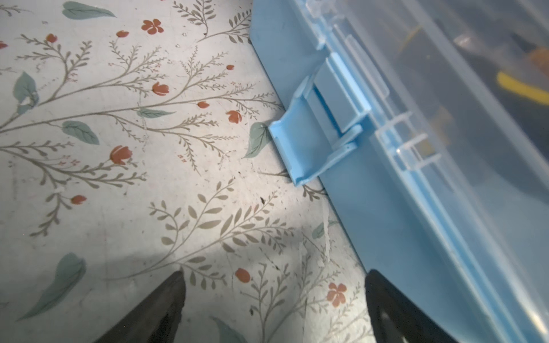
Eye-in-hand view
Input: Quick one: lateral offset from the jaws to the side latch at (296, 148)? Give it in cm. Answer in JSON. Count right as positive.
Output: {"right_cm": 1.7}
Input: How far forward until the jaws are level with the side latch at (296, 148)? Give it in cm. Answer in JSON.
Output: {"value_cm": 6.6}
